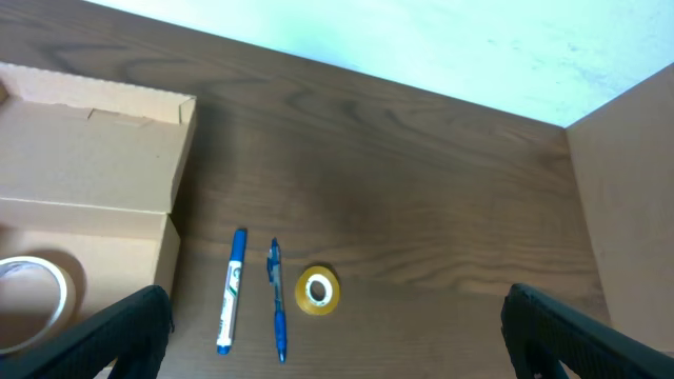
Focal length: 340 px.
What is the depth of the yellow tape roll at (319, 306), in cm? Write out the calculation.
Physical size ≈ 5.7 cm
Edges: (317, 266), (317, 314)
Size in pixels = 314 - 266 = 48 px
Distance = focal length * physical size / size in pixels = 340 * 5.7 / 48 = 40.4 cm
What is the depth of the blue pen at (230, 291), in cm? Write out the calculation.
Physical size ≈ 14.2 cm
Edges: (222, 354), (239, 230)
Size in pixels = sqrt((239 - 222)^2 + (354 - 230)^2) = 125 px
Distance = focal length * physical size / size in pixels = 340 * 14.2 / 125 = 38.6 cm
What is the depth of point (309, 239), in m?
0.459
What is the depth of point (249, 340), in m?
0.393
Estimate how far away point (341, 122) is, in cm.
54.8
